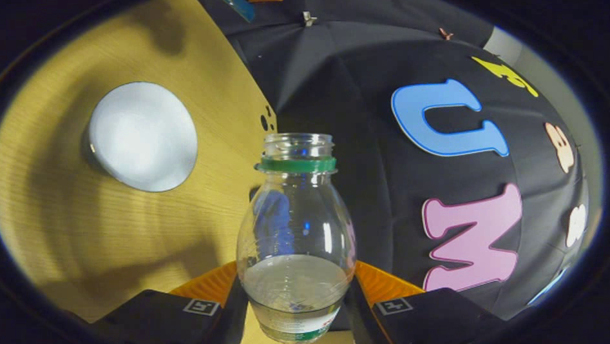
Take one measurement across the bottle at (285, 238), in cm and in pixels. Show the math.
Actual span ≈ 5.7 cm
Endpoints: (238, 238), (354, 238)
Span in the image = 354 - 238 = 116 px
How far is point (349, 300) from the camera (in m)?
0.10
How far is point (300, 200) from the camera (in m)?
0.09
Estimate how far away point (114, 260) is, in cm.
10.1
